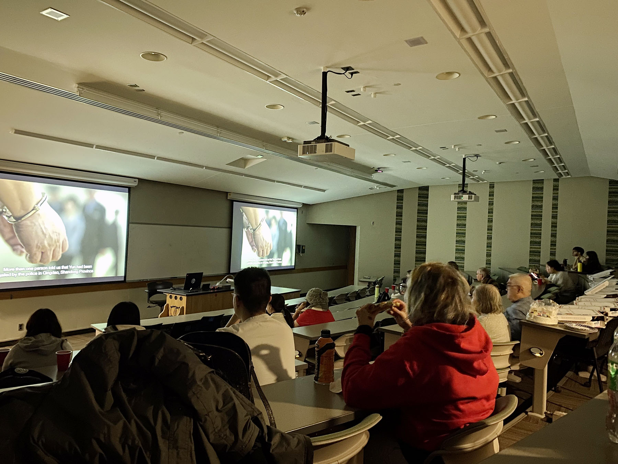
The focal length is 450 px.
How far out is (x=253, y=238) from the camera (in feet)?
40.1

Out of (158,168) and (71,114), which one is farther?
(158,168)

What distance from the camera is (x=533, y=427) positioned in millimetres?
4074

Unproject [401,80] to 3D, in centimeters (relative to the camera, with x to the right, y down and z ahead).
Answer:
(97, -158, 468)

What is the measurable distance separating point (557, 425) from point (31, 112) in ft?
20.8

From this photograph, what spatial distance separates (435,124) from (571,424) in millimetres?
5613

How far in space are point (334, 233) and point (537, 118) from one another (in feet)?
33.0

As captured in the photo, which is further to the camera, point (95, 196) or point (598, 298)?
point (95, 196)

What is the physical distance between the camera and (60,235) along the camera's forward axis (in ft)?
26.0

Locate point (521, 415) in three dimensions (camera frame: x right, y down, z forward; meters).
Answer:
(2.06, 1.78, 4.33)

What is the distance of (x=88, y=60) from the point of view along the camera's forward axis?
430 cm

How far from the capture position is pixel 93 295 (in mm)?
8609

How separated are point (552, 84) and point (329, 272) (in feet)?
37.4

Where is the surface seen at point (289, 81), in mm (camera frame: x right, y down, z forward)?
(-205, -1617, 4801)

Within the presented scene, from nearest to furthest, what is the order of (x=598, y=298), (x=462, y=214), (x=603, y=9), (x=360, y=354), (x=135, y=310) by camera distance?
1. (x=360, y=354)
2. (x=603, y=9)
3. (x=135, y=310)
4. (x=598, y=298)
5. (x=462, y=214)

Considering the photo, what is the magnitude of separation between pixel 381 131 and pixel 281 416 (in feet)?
18.7

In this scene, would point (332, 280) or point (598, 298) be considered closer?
point (598, 298)

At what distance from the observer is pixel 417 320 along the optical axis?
2096 millimetres

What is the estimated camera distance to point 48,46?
12.9ft

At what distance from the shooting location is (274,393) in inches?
85.0

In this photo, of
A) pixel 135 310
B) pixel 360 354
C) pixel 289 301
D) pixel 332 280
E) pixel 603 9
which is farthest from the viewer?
pixel 332 280

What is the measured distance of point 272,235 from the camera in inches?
509

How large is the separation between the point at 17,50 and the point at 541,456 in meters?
4.86
